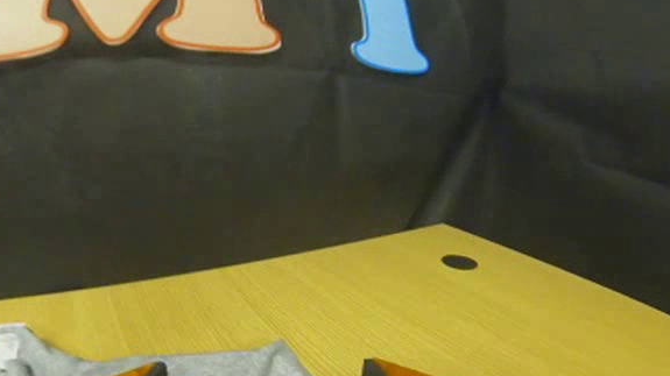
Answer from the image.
Question: Between the surface at column 49, row 105 and the surface at column 467, row 356, what's closest to the camera?
Answer: surface at column 49, row 105

Question: Between the surface at column 0, row 36 and the surface at column 115, row 4, what's closest to the camera?
Answer: surface at column 0, row 36

Question: Between the surface at column 35, row 83 and the surface at column 357, row 139, what's closest to the camera?
Answer: surface at column 35, row 83

Question: Report the depth value at the surface at column 56, row 16. Use cm. Leave out the unit.
Answer: 25

Question: Roughly how far is the surface at column 0, row 36 from the surface at column 357, row 139 in the actual scene, in cm? Leave out the unit.
Answer: 47

